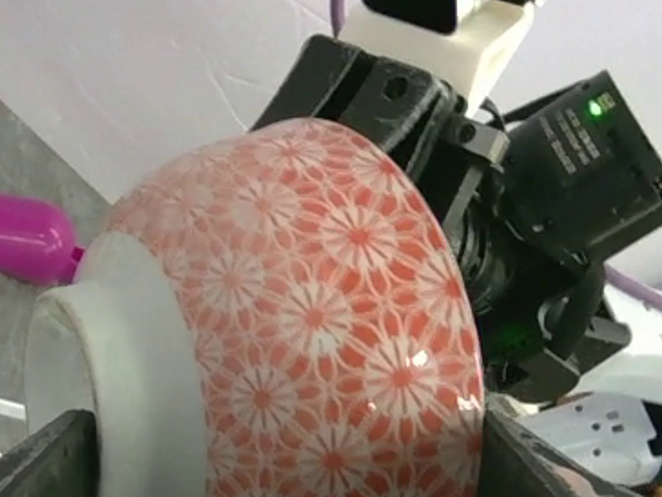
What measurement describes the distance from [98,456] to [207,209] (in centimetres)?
4.7

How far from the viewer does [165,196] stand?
147mm

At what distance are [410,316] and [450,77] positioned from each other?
15.4 cm

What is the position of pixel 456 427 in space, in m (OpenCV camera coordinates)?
(0.021, 0.030, 0.130)

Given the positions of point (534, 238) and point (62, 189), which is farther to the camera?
point (62, 189)

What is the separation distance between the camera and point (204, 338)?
12.9cm

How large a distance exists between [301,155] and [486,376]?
239mm

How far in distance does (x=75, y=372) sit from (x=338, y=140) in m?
0.067

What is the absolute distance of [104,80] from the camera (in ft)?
2.258

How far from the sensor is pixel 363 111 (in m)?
0.245

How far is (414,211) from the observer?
14.1 centimetres

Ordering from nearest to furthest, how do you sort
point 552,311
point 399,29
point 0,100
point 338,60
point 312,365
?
point 312,365 < point 338,60 < point 399,29 < point 552,311 < point 0,100

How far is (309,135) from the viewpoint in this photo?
156 millimetres

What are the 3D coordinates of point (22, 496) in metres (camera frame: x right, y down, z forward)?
(-0.039, 0.031, 0.095)

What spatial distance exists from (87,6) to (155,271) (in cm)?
57.5

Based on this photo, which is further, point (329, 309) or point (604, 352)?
point (604, 352)

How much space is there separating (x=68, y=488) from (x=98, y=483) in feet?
0.059

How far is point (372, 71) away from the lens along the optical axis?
25.3 cm

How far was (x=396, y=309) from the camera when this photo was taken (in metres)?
0.130

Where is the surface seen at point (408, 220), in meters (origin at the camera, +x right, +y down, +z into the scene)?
(0.013, -0.005, 0.139)

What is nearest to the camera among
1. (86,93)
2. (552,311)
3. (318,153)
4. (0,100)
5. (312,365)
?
(312,365)

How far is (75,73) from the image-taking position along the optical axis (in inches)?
26.84

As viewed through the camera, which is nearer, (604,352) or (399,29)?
(399,29)
